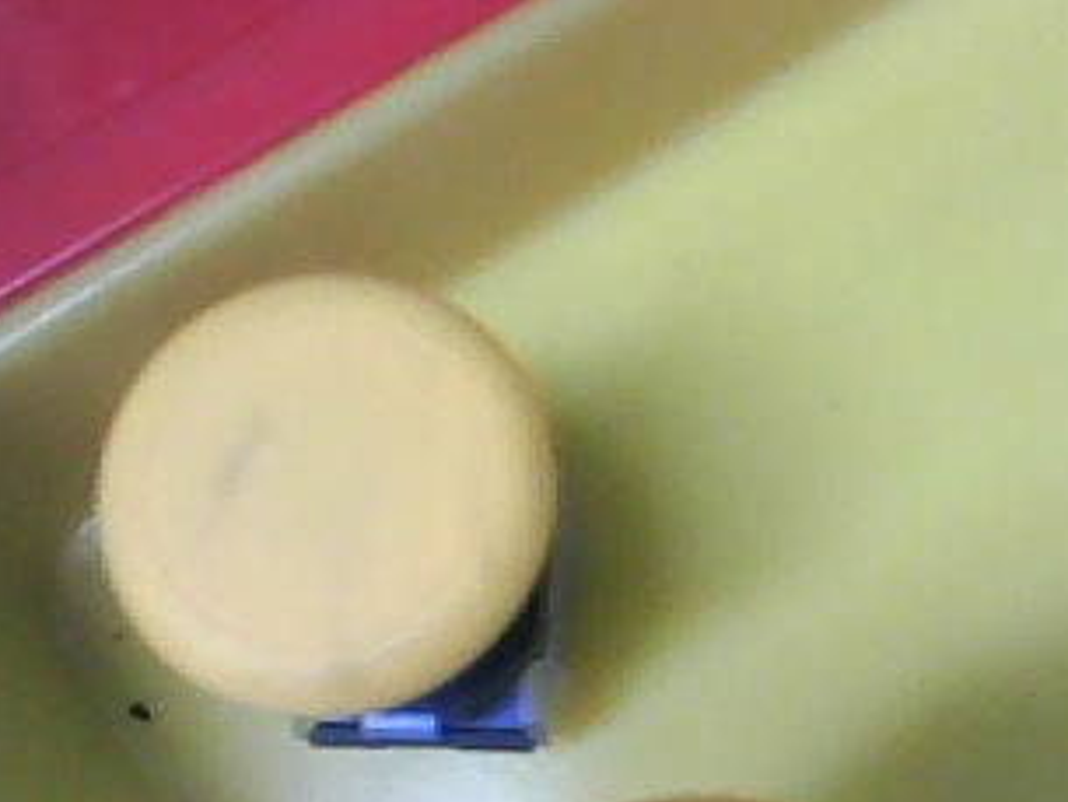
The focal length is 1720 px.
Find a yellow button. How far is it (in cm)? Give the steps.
Position in the image: (330, 453)
Edges: (99, 495), (555, 495)
Size in the image = 555 - 99 = 456 px
Real size ≈ 3.9 cm
Distance = focal length × real size / size in the image = 1720 × 3.9 / 456 = 14.7 cm
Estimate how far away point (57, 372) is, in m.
0.201
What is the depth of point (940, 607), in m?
0.222
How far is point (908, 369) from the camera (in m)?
0.228
